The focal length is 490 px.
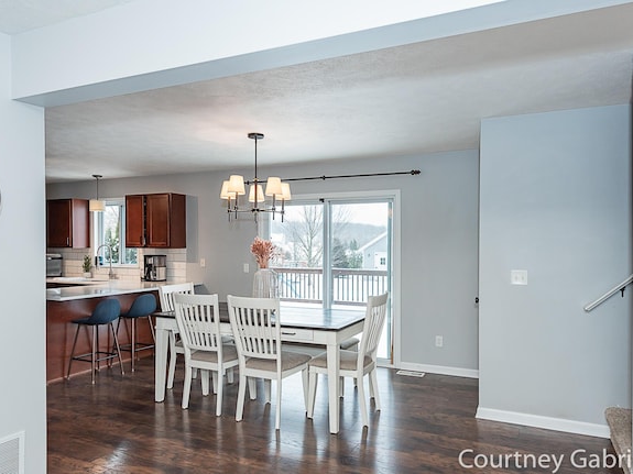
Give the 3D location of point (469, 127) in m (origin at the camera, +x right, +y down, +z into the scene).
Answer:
(1.33, -0.96, 4.24)

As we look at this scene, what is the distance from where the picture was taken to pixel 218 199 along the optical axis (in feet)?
22.1

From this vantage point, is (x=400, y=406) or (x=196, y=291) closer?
(x=400, y=406)

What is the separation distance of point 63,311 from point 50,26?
11.7 feet

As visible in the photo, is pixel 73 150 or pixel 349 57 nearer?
pixel 349 57

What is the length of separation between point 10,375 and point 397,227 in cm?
413

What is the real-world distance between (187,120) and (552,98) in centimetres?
276

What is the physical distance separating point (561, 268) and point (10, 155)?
3.65 meters

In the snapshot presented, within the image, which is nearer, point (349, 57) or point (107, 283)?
point (349, 57)

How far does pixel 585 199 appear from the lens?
12.0 ft

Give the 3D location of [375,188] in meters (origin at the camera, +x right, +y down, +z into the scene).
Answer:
(0.70, -0.57, 5.78)

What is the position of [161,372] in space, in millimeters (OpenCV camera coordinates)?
(-1378, 1203, 4387)

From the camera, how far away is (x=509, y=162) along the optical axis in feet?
12.7

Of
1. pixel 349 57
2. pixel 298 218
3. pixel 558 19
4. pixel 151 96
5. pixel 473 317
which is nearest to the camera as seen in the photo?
pixel 558 19

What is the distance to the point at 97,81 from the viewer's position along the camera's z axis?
2149mm

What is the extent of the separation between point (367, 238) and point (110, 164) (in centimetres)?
334

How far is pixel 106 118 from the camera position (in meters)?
3.92

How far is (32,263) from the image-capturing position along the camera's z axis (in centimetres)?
247

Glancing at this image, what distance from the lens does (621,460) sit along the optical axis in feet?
9.38

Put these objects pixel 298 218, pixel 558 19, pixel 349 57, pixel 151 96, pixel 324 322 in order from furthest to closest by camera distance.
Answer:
pixel 298 218
pixel 324 322
pixel 151 96
pixel 349 57
pixel 558 19

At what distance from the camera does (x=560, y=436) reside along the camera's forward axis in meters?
3.58

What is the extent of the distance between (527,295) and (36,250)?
11.0ft

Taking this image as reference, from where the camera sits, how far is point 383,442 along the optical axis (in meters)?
3.44
